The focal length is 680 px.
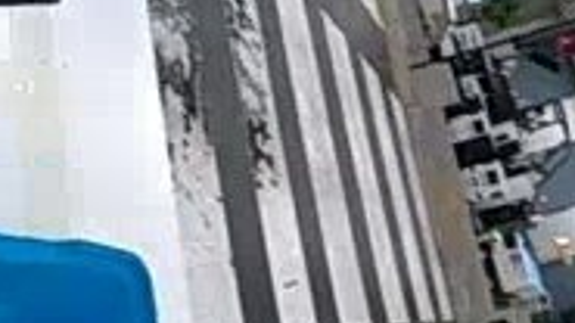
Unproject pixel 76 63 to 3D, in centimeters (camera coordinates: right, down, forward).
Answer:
(-18.3, -8.5, 59.4)

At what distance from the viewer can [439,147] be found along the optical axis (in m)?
8.065

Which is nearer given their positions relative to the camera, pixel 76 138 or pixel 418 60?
pixel 76 138

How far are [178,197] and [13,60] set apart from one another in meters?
1.749

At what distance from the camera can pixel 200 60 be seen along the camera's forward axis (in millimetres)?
2718

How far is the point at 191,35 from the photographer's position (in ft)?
8.874

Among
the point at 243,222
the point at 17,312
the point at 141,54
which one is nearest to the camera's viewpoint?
the point at 17,312

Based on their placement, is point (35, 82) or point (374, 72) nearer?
point (35, 82)

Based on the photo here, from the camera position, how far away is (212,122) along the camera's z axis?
104.58 inches

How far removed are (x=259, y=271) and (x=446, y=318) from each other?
3.930 m

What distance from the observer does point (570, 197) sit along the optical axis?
34.827 feet

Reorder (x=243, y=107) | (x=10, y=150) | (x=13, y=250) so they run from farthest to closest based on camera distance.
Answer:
(x=243, y=107)
(x=10, y=150)
(x=13, y=250)

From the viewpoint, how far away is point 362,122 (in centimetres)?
503.3

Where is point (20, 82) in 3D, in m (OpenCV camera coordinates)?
(-0.203, -0.060, 0.521)

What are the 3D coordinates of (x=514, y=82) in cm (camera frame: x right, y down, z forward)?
(338.9, -117.9, 1003.3)

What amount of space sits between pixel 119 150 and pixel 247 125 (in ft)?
7.704

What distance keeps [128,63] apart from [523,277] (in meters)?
9.477

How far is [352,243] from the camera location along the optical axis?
12.929ft

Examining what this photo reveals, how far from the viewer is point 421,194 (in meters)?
6.572

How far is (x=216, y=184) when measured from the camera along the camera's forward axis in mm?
2526

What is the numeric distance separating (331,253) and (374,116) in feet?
7.269

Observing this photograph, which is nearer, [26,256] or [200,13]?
[26,256]

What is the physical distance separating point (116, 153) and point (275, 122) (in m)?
2.700
